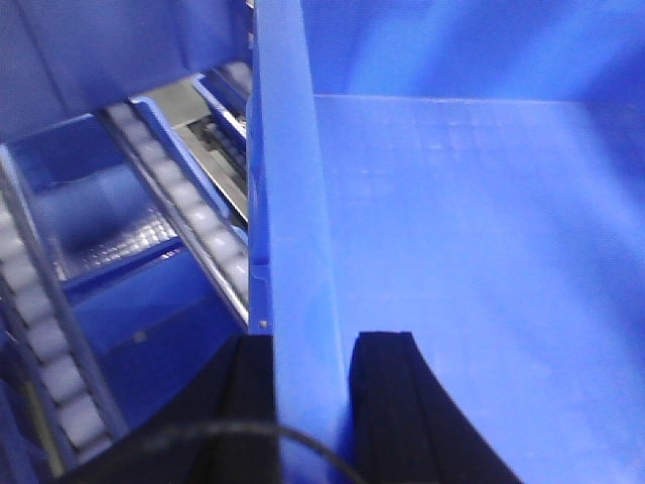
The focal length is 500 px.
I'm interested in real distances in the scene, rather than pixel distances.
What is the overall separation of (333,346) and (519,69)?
1.058ft

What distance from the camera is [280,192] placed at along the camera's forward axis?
0.401 ft

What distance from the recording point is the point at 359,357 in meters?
0.100

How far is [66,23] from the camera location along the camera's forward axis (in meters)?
0.429

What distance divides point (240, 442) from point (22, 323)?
1.292 ft

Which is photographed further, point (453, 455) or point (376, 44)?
point (376, 44)

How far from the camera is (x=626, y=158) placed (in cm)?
37.6

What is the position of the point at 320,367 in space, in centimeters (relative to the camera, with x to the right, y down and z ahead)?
(0.2, 3.2, 10.7)

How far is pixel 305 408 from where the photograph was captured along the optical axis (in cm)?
10.2

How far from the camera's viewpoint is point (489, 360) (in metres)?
0.276

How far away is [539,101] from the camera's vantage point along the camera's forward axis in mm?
379

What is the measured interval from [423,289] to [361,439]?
210 millimetres

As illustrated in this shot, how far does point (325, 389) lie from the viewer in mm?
104

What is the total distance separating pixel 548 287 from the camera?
0.310 metres

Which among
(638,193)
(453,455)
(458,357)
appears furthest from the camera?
(638,193)

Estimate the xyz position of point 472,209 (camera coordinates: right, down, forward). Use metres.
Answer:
(0.104, -0.006, 0.323)

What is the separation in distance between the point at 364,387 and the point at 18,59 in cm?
46.0

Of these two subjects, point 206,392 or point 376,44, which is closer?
point 206,392

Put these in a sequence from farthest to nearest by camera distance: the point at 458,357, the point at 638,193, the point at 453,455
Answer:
the point at 638,193
the point at 458,357
the point at 453,455

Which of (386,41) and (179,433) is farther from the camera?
(386,41)

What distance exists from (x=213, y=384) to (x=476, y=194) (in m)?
0.275

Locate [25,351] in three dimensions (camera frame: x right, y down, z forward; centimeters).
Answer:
(-22.1, 10.2, 38.5)
